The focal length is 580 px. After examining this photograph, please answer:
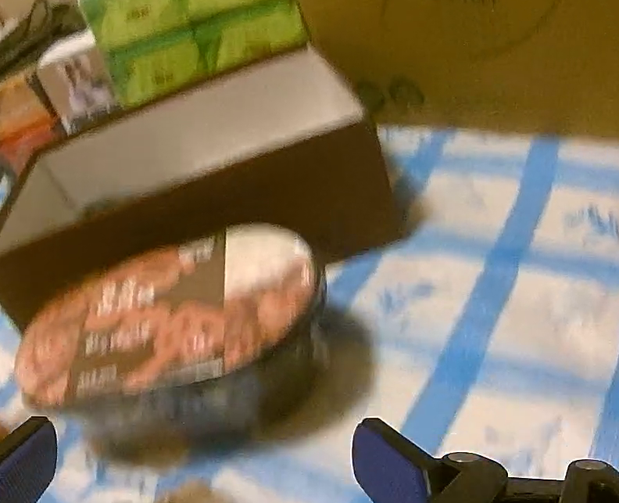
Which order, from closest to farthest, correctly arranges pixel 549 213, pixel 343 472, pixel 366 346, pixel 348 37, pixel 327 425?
pixel 343 472 → pixel 327 425 → pixel 366 346 → pixel 549 213 → pixel 348 37

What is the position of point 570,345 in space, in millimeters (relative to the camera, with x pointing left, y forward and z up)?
(-170, 347, -57)

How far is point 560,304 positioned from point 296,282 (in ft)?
0.61

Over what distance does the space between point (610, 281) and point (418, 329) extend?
145 mm

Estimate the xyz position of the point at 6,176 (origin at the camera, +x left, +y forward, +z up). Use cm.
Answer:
(55.2, 97.3, 14.6)

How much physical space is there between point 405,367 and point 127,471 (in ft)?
0.65

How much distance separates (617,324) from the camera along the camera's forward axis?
345 mm

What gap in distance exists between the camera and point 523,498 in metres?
0.09

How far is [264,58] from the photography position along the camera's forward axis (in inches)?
24.26

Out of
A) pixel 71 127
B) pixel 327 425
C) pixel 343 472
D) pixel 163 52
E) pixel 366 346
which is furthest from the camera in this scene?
pixel 71 127

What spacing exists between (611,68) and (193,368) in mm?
427

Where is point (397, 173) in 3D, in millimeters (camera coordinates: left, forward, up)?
(-86, 560, 75)

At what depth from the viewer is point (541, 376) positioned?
336 millimetres

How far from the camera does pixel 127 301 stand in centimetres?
37.3

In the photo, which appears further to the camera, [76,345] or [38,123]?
[38,123]

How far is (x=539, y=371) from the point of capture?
339 millimetres

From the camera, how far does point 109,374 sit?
0.32 metres

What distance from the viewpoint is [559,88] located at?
49.4 cm

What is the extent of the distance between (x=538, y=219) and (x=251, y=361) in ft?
0.90

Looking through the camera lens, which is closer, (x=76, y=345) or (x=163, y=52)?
(x=76, y=345)

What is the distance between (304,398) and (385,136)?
0.34 m

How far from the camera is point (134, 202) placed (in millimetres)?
416

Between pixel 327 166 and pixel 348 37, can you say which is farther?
pixel 348 37
